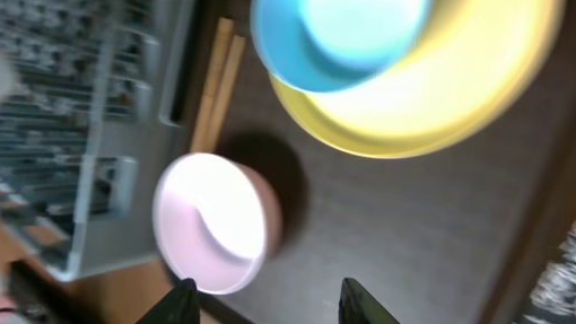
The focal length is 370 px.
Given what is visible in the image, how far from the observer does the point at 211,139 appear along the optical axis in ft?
1.167

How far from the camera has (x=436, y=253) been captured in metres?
0.263

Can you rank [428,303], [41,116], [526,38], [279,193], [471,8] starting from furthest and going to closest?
[41,116], [279,193], [428,303], [471,8], [526,38]

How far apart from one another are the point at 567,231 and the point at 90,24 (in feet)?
1.610

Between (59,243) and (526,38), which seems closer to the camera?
(526,38)

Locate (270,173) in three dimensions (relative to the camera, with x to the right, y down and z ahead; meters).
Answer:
(-0.016, 0.010, 0.327)

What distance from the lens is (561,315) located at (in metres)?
0.228

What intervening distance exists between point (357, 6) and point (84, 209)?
0.280 m

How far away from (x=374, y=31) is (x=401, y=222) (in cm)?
14.2

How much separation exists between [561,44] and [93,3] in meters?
0.447

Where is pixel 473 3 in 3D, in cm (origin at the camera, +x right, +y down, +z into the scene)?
(11.8, -10.0, 24.3)

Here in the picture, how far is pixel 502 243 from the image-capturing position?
24.3cm

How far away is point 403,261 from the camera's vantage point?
274 millimetres

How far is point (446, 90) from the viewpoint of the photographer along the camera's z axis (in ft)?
0.831

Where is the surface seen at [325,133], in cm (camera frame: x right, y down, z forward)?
(2.8, -2.1, 28.6)

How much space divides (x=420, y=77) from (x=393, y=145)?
0.050 metres

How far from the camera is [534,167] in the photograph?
0.234 meters

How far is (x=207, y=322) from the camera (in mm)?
369

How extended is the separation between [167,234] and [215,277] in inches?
2.37

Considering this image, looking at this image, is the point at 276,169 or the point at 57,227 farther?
the point at 57,227

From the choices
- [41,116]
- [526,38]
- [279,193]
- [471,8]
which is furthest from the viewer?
[41,116]

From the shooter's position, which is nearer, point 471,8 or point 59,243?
point 471,8

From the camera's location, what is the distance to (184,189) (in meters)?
0.336
